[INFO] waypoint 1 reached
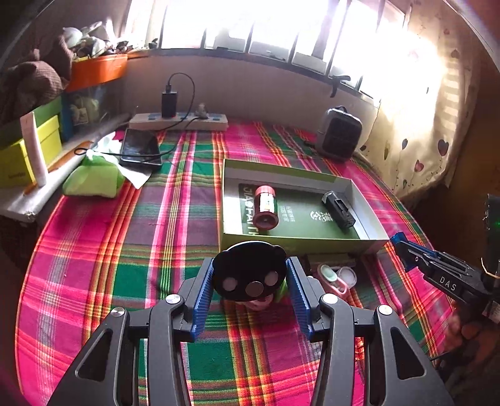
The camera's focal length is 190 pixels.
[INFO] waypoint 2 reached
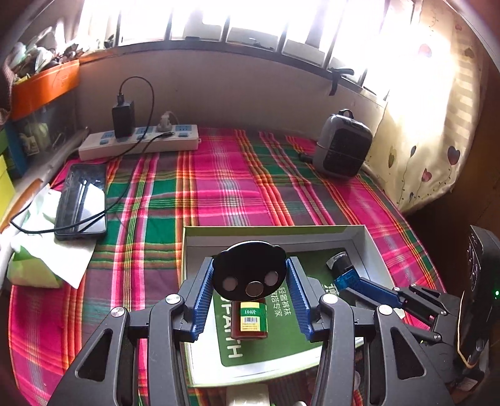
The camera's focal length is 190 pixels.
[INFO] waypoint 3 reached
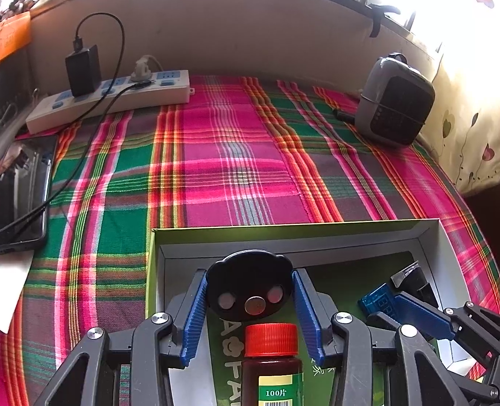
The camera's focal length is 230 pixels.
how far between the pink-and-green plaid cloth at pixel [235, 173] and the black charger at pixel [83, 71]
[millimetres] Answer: 254 millimetres
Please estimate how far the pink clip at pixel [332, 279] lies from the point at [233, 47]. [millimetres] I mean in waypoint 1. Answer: 645 millimetres
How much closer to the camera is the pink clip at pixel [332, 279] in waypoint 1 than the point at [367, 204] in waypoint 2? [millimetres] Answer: 175 millimetres
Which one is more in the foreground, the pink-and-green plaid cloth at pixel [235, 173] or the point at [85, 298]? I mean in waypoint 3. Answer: the point at [85, 298]
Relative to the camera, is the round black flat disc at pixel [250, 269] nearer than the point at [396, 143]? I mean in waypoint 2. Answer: yes
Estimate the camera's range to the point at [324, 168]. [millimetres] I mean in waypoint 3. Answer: 227 millimetres
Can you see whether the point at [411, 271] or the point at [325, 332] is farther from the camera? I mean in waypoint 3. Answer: the point at [411, 271]
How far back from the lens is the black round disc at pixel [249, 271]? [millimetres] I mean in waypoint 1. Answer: 109 millimetres
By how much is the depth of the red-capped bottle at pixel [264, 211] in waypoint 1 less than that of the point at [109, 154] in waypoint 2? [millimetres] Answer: 60 millimetres
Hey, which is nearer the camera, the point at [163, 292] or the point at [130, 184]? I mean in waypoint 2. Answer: the point at [163, 292]
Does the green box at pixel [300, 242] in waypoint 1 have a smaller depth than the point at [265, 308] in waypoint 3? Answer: no
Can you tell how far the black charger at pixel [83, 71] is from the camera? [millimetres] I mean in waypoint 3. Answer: 196 millimetres
